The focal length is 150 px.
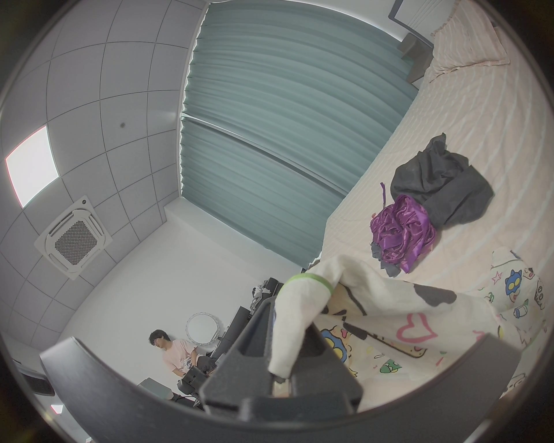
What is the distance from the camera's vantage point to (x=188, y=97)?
4.936ft

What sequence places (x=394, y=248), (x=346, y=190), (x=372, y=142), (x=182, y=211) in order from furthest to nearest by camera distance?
(x=182, y=211), (x=346, y=190), (x=372, y=142), (x=394, y=248)

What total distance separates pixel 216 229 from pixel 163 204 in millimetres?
1187

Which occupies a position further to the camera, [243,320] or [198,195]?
[198,195]

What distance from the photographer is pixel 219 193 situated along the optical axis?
234.9cm

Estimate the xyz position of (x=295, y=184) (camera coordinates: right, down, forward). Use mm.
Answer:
(232, -465, 1817)

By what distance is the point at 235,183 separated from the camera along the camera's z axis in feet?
6.985

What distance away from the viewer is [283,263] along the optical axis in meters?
2.597

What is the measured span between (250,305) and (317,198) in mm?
1986

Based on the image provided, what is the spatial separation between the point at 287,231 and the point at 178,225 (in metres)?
2.087

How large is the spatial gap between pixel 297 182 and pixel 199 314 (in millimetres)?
2354

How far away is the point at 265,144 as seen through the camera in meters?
1.618

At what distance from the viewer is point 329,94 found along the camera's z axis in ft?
3.618

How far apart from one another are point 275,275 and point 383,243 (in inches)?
85.74

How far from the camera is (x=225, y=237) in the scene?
252.9cm

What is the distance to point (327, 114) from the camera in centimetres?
122.9

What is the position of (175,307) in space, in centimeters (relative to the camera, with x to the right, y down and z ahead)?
(-155.9, 132.0, 181.6)

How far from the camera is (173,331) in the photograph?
5.201 feet

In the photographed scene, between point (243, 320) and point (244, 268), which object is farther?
point (244, 268)

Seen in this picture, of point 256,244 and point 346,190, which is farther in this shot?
point 256,244

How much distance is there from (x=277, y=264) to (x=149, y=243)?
2448 mm

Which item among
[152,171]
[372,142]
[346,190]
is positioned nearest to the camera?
[372,142]

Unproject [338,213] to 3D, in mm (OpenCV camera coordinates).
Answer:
(572, -72, 1332)
